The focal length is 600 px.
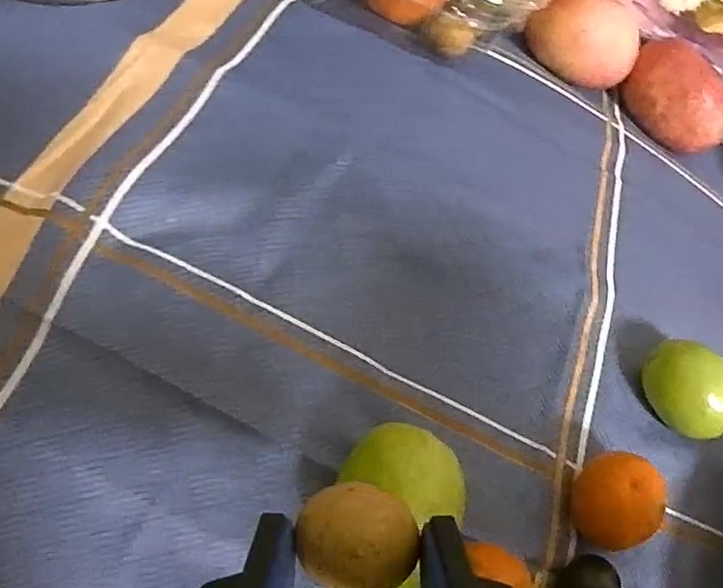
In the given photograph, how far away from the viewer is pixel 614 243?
27.6 centimetres

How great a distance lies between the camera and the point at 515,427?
0.208m

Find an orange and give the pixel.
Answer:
[495, 567]

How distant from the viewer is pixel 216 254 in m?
0.203

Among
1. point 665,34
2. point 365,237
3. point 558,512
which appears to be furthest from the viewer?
point 665,34

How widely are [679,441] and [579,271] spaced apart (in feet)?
0.294

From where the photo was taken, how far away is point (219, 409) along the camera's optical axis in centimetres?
17.8

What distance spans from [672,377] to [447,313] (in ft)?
0.325

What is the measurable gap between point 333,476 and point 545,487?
8.0 cm

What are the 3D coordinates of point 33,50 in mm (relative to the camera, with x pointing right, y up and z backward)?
(-148, 117, -226)

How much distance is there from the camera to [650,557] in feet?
0.659

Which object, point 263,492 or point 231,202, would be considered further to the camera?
point 231,202

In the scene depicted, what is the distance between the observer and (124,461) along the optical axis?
16.1cm

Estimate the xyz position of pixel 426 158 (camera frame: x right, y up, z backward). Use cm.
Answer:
(2.9, 6.1, -26.0)

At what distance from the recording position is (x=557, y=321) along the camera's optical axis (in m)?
0.239

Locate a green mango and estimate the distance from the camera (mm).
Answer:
[404,466], 157 mm

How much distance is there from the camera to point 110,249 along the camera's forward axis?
7.54 inches

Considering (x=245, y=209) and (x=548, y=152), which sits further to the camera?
(x=548, y=152)

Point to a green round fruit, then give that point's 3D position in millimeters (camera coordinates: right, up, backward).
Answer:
(692,390), at (136, -36, -214)

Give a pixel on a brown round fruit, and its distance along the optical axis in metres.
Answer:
(357, 538), 0.108 metres

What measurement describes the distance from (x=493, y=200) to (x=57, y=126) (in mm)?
189
